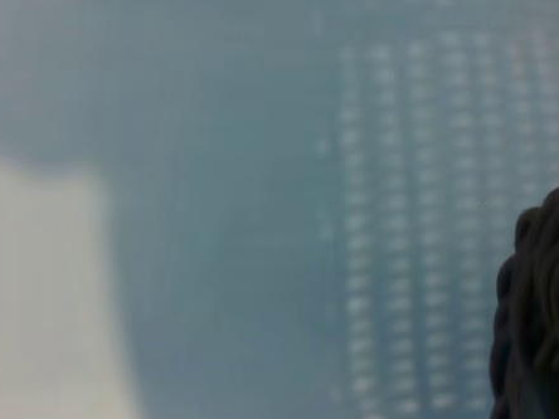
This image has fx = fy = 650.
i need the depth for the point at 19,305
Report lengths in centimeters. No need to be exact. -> It's about 26 cm away.
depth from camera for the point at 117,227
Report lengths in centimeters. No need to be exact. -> I'd estimate 26 cm.
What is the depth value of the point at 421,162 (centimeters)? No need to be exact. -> It's 29 cm away.
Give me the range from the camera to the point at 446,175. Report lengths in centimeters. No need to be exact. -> The point at 446,175 sits about 29 cm away.
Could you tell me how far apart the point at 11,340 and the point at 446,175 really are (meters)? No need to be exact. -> Best guess: 0.19 m.
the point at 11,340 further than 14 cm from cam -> Yes.
